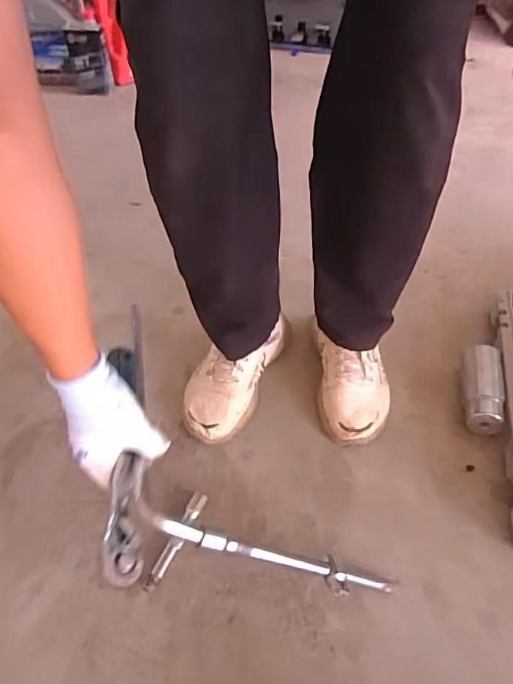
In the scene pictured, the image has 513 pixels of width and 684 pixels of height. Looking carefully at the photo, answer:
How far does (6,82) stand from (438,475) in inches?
24.93

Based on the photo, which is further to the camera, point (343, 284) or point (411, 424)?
point (411, 424)

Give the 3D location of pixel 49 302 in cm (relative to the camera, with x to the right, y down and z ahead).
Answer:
(-16.7, -3.2, 39.6)

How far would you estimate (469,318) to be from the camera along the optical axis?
2.849 ft

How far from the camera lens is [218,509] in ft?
2.027

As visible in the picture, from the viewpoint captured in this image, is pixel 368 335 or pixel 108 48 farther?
pixel 108 48

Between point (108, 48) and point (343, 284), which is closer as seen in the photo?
point (343, 284)

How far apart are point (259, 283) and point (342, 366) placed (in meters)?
0.178

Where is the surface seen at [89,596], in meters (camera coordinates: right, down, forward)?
(-0.187, 0.286, 0.552)

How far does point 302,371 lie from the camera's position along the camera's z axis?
79.4 centimetres

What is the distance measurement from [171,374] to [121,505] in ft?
1.083

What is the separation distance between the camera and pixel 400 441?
2.286 feet

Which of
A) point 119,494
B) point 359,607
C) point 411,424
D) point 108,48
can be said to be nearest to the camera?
point 119,494

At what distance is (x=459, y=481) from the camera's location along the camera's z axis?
65.3 cm

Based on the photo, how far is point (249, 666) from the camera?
505mm

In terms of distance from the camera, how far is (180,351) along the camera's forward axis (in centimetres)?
82.7

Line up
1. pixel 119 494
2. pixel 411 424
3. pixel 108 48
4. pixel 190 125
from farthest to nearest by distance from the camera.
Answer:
pixel 108 48
pixel 411 424
pixel 119 494
pixel 190 125

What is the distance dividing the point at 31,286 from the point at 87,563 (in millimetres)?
359

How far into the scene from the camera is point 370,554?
0.582 m

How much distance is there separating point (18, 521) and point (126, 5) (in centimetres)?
57.5

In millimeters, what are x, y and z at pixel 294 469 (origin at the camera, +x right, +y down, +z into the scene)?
(51, 172, 664)

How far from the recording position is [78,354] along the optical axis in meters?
0.433

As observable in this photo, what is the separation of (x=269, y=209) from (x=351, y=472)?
0.358m
